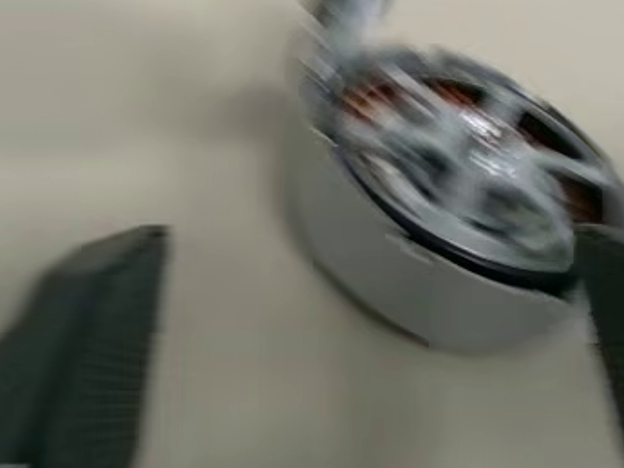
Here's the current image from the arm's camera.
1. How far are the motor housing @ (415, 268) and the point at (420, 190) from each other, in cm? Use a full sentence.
From the motor housing @ (415, 268) to the point at (420, 190) it is 2.2 centimeters.
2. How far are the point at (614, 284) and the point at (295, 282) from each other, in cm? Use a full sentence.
From the point at (614, 284) to the point at (295, 282) it is 9.9 centimeters.
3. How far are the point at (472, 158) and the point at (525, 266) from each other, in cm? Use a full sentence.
From the point at (472, 158) to the point at (525, 266) it is 3.6 centimeters.
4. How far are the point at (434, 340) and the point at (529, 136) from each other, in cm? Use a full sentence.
From the point at (434, 340) to the point at (529, 136) it is 7.5 centimeters.
